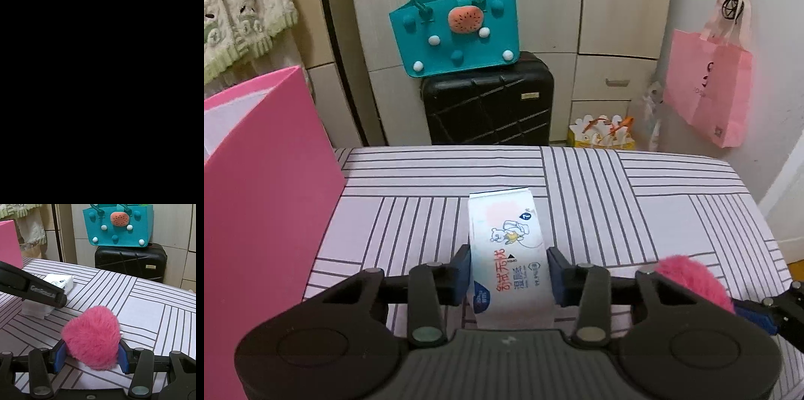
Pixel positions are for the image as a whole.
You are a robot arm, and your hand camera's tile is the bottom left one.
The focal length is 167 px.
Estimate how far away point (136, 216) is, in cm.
63.9
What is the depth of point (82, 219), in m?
0.917
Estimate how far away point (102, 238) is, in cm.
76.5
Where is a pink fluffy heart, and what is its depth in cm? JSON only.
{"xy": [93, 335], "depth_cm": 13.1}
